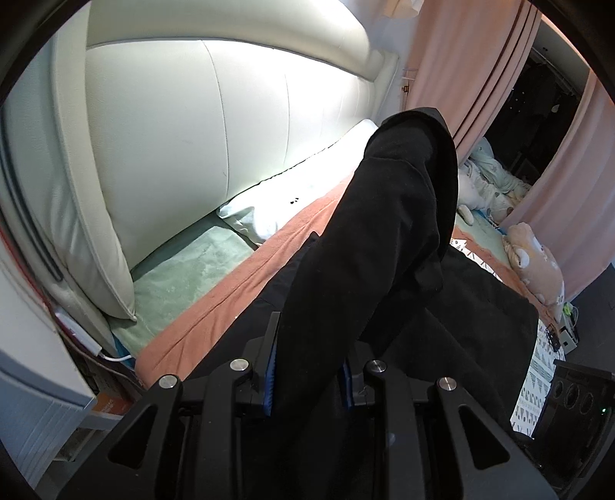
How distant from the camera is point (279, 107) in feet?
1.554

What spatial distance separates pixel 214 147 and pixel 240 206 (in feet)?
0.475

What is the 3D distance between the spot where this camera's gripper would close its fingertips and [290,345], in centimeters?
4.6

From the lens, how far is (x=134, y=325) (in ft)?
0.978

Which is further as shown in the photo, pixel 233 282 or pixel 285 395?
pixel 233 282

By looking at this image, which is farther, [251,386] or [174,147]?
[174,147]

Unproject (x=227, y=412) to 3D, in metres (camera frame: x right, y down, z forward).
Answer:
(-0.022, 0.042, 0.053)

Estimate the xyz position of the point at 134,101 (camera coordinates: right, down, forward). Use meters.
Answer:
(-0.226, -0.210, 0.194)

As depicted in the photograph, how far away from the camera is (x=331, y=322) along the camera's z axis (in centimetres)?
8.1

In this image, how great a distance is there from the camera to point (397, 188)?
0.313 ft

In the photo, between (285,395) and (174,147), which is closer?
(285,395)

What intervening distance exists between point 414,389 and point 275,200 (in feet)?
1.611

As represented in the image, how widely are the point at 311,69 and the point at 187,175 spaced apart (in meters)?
0.480

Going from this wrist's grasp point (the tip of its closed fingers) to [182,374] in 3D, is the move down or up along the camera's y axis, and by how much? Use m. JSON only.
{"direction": "down", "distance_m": 0.099}

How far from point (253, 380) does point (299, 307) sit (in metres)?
0.032

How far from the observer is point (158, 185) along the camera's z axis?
30.7cm

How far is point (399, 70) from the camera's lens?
1002 millimetres

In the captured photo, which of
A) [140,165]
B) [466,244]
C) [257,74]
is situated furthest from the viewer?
[466,244]

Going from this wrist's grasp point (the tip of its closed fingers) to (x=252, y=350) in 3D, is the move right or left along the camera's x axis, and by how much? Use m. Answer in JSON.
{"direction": "left", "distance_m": 0.021}

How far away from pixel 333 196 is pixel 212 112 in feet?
1.145

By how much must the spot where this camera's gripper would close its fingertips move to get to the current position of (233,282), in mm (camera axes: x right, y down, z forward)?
(-109, -2, 211)

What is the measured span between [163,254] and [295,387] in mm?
426

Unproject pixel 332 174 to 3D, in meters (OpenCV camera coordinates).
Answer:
(0.080, -0.259, 0.680)

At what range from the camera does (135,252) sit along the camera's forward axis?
1.088 ft

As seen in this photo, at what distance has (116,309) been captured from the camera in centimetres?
27.9

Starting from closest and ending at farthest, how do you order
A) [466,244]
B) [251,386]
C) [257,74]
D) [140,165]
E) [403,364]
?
[251,386] < [403,364] < [140,165] < [257,74] < [466,244]

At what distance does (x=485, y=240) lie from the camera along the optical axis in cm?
100.7
